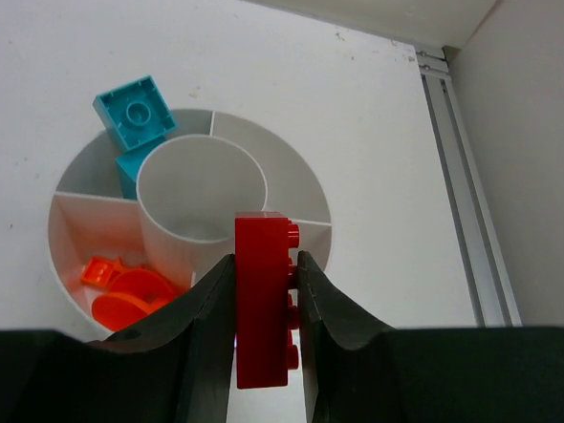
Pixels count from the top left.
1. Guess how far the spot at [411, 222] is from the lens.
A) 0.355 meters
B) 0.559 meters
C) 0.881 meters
A
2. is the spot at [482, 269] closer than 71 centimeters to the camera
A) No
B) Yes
B
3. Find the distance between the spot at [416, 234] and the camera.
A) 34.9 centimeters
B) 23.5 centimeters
A
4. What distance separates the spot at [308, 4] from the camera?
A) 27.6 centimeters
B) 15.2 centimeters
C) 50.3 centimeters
C
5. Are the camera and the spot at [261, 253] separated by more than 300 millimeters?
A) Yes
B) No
B
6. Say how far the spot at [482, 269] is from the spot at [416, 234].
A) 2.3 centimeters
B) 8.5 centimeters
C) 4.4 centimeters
B
